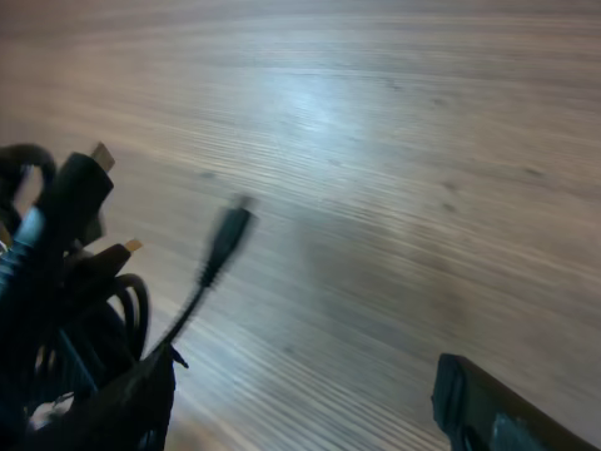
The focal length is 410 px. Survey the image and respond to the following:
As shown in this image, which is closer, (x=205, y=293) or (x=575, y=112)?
(x=575, y=112)

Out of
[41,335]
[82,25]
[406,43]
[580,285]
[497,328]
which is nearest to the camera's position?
[41,335]

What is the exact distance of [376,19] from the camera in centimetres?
29.7

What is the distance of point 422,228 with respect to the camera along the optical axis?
0.917 feet

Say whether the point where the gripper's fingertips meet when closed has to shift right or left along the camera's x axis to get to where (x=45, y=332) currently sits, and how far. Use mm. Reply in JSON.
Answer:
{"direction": "left", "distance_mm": 105}

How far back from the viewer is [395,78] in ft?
0.949

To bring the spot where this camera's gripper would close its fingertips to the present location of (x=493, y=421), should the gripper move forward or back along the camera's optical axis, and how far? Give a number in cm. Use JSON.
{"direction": "back", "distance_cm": 2.6}

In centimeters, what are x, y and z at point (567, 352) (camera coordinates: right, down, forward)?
(15.8, 7.5, 23.4)

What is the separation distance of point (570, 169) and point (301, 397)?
25.6cm

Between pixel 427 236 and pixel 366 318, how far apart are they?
0.253 feet

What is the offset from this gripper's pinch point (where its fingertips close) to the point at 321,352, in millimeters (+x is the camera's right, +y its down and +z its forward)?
(15, 67, 228)

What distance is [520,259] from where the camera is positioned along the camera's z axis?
0.811 feet

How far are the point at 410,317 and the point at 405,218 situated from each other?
2.75 inches

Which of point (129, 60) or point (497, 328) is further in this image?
point (129, 60)

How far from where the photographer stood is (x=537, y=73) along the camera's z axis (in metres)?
0.242

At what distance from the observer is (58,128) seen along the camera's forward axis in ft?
1.735

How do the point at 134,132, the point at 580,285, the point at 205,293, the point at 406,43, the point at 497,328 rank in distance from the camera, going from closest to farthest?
the point at 580,285, the point at 497,328, the point at 406,43, the point at 205,293, the point at 134,132

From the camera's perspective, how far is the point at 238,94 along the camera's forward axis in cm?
36.7

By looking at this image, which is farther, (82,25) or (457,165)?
(82,25)

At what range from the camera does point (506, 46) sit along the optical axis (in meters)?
0.250

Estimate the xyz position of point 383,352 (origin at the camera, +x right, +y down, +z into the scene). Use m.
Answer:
(0.061, 0.093, 0.295)

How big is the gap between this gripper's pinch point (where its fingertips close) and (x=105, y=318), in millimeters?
126

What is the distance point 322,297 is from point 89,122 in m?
0.367

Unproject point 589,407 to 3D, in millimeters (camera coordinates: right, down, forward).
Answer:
(167, 105, 228)

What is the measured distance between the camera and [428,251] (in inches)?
10.92

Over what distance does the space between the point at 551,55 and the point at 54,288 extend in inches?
11.45

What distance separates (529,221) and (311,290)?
0.165 m
